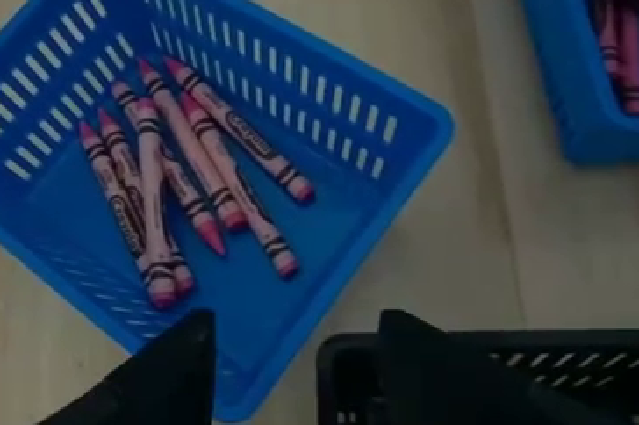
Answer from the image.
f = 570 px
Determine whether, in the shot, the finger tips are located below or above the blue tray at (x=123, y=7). Below.
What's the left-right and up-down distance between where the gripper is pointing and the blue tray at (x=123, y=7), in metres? Left 0.064 meters and up 0.066 meters.
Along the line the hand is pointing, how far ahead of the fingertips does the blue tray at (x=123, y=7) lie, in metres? 0.151 meters.
